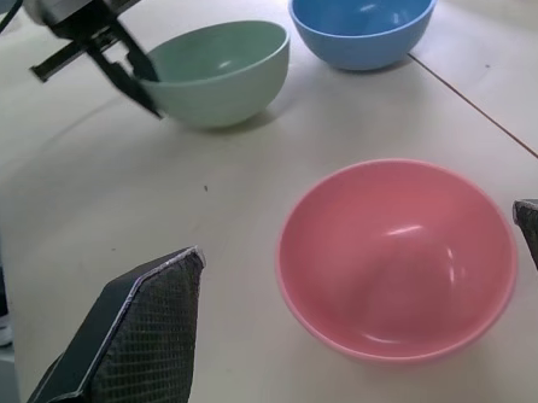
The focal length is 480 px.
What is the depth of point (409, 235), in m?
0.30
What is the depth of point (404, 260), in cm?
29.7
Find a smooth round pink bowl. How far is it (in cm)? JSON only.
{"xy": [397, 257], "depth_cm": 29.8}
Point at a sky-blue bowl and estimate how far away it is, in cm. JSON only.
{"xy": [364, 11], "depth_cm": 49.9}
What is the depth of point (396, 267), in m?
0.29
